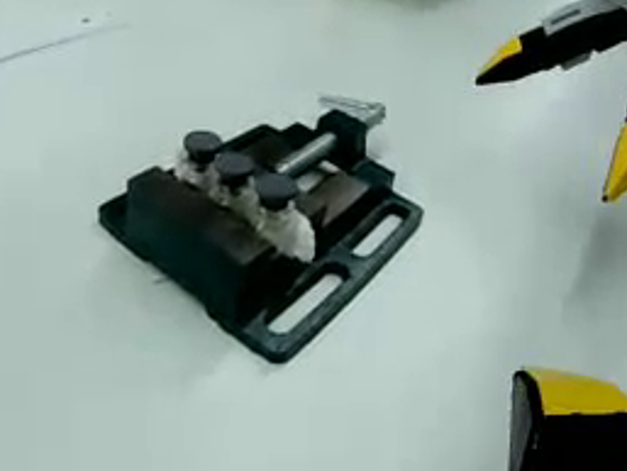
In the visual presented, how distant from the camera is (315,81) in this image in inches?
18.09

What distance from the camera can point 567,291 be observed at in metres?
0.301

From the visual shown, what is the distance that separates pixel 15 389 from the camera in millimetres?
184

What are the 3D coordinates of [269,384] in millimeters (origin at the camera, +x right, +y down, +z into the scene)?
(-17, 65, 219)

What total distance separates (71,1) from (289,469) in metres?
0.595

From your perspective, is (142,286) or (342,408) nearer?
(342,408)

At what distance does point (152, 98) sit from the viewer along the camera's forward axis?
0.386 m

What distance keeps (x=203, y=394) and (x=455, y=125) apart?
1.086 ft

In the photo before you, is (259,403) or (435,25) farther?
(435,25)

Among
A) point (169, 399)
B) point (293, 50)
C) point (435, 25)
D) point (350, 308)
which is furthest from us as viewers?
point (435, 25)

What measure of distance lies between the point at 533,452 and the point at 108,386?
0.553 ft

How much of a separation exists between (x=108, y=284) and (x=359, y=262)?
0.433 ft

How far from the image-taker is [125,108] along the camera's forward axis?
36.6 centimetres

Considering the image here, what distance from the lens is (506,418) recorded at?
22.5 centimetres

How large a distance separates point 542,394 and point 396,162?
11.16 inches

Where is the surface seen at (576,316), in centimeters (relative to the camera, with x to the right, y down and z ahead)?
(16.3, 5.4, 28.5)

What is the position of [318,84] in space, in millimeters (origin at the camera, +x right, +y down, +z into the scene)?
(7, -137, 457)

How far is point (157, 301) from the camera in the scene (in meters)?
0.240

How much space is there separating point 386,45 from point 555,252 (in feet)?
1.142

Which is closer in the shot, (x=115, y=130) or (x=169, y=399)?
(x=169, y=399)

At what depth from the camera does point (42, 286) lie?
8.97 inches

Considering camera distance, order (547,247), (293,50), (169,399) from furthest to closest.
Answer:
(293,50) → (547,247) → (169,399)

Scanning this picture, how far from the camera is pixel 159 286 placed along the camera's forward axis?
247 mm
